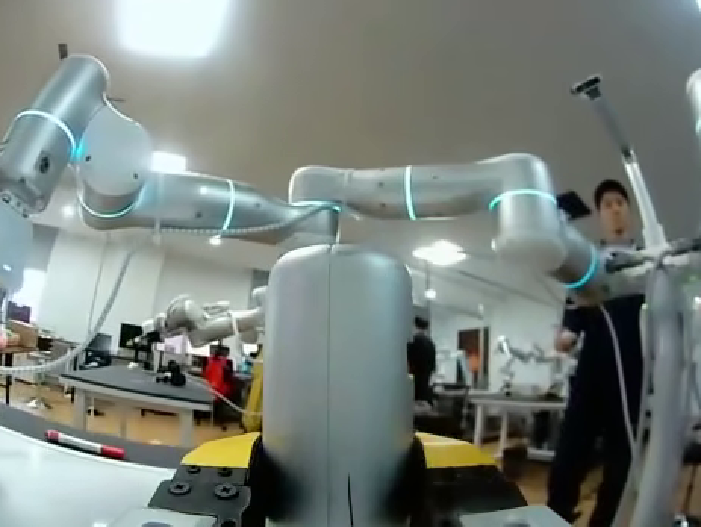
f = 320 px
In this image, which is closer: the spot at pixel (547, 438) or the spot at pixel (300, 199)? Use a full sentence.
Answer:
Weighing the spot at pixel (547, 438) against the spot at pixel (300, 199) for camera distance, the nearer is the spot at pixel (300, 199).
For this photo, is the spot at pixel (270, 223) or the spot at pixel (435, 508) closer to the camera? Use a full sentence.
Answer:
Between the spot at pixel (270, 223) and the spot at pixel (435, 508), the one that comes first in depth is the spot at pixel (435, 508).
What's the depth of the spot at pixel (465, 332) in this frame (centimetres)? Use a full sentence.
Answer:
Measured from the camera, the spot at pixel (465, 332) is 486.4 cm away.
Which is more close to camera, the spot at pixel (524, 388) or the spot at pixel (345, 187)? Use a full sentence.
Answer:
Out of the spot at pixel (524, 388) and the spot at pixel (345, 187), closest to the camera is the spot at pixel (345, 187).
